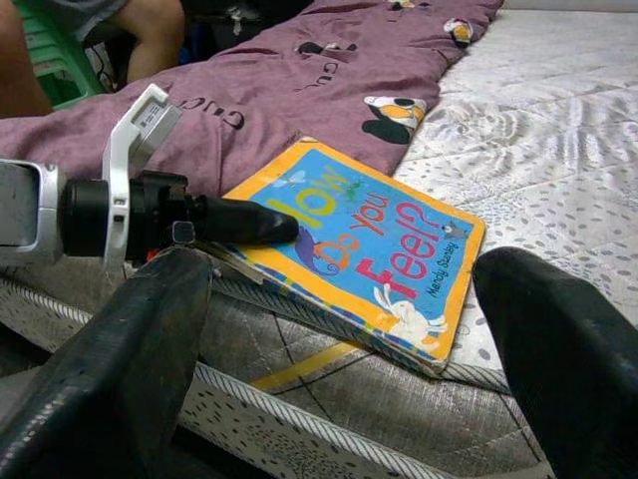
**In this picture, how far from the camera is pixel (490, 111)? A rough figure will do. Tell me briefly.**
The depth is 58 cm.

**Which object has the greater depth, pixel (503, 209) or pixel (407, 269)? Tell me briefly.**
Pixel (503, 209) is more distant.

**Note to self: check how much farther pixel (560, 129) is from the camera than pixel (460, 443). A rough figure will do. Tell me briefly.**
Approximately 28 cm.

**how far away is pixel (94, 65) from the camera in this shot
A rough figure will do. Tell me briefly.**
That's 112 cm.

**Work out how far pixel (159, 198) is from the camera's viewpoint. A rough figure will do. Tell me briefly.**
It's about 24 cm away.

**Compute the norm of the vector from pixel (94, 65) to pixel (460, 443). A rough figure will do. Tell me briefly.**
That's roughly 127 cm.

